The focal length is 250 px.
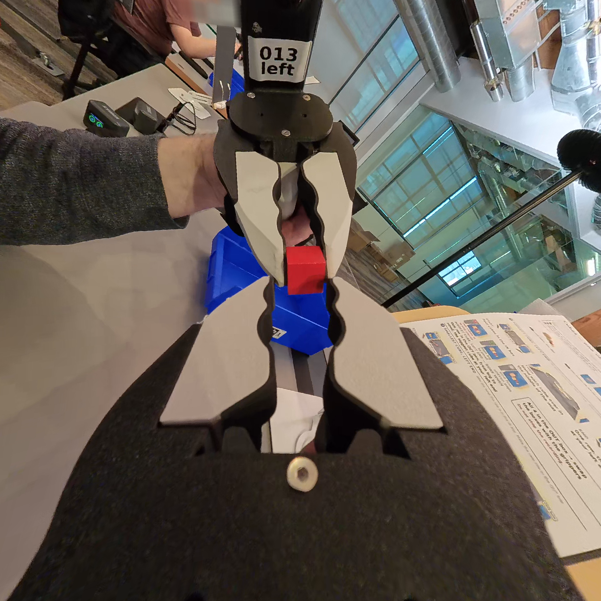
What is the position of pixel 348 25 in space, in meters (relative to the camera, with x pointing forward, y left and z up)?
(3.797, -0.719, 4.136)

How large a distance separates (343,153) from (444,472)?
7.25 inches

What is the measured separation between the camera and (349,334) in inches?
3.50

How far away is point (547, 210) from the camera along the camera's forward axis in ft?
11.163

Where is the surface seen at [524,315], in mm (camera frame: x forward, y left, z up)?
(457, -406, -28)

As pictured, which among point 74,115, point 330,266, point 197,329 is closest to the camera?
point 197,329

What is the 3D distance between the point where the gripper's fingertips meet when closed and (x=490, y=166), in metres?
6.108

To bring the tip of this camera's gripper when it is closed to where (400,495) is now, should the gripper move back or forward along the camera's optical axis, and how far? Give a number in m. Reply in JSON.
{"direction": "back", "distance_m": 0.096}

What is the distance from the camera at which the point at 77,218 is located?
0.251m

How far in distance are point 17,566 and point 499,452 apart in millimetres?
319

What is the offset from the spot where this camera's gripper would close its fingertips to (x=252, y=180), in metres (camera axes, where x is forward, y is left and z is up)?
(0.013, 0.030, 0.064)

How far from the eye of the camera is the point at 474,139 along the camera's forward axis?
420.1 centimetres

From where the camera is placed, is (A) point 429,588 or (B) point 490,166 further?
(B) point 490,166

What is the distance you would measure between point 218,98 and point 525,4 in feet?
10.431

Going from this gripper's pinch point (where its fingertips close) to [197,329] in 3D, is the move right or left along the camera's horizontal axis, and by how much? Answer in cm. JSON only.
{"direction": "left", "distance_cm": 3.7}

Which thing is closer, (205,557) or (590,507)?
(205,557)

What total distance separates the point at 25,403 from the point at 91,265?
0.634 ft

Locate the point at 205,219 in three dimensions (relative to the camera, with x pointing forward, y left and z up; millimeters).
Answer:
(635, 239, 204)

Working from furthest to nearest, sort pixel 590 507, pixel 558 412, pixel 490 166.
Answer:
pixel 490 166 → pixel 558 412 → pixel 590 507

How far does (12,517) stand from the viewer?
7.56 inches

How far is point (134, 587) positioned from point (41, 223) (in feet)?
1.089

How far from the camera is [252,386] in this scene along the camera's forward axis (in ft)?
0.230

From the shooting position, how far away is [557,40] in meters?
2.644

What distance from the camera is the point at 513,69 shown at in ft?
8.903

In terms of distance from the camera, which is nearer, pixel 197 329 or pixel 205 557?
pixel 205 557

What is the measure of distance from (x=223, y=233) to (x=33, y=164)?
1.060 ft

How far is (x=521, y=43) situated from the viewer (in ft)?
8.217
